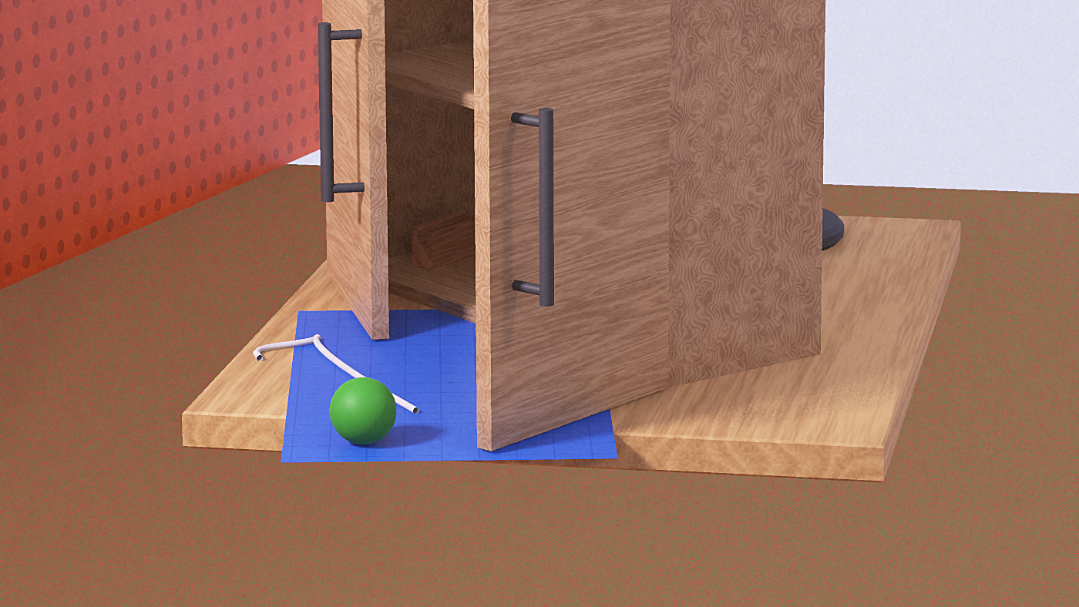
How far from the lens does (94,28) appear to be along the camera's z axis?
7.255 meters

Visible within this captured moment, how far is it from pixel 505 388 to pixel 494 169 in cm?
17.0

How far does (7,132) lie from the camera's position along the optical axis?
276.46 inches

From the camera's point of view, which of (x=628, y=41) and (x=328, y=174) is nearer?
(x=628, y=41)

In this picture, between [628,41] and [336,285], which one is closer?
[628,41]

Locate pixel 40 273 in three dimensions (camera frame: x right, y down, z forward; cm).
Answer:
(-88.2, -5.2, 716.0)

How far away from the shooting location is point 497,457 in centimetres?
300.4

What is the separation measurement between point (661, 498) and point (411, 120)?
2.423m

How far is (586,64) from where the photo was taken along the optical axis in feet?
9.924

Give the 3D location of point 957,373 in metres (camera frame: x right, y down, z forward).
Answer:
(0.673, 0.113, 6.516)

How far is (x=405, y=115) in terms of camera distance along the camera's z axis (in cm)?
351.8

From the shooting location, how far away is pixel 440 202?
3561 mm

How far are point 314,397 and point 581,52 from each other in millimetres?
362

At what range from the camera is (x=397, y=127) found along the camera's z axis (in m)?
3.516

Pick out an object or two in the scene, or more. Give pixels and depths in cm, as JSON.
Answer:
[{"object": "block", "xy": [442, 241], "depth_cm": 350.5}]

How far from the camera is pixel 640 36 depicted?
10.076 ft

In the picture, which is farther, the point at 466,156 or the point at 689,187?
the point at 466,156

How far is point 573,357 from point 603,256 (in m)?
0.081
